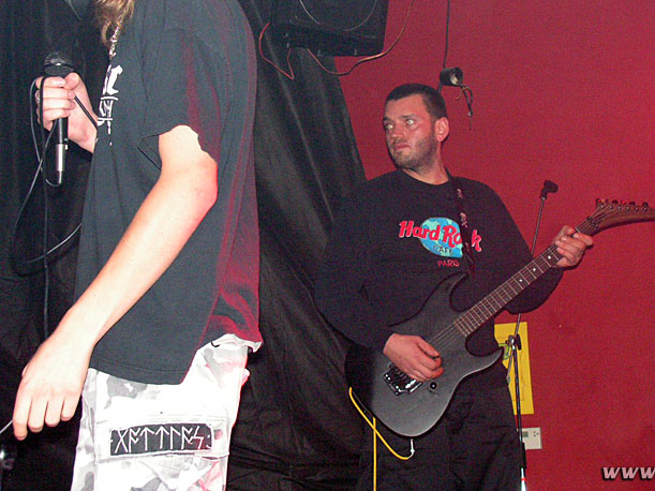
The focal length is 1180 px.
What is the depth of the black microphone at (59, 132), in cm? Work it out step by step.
Opposite edges: (58, 50), (58, 187)
Actual span parallel to the image plane ≈ 23.6 cm
Span in pixels = 187 - 50 = 137 px
Depth = focal length × actual span / span in pixels = 1180 × 23.6 / 137 = 203.3 cm
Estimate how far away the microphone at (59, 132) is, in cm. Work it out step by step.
Opposite edges: (59, 51), (50, 185)
Actual span parallel to the image plane ≈ 23.2 cm
Span in pixels = √((59 - 50)² + (185 - 51)²) = 134 px
Depth = focal length × actual span / span in pixels = 1180 × 23.2 / 134 = 204.3 cm
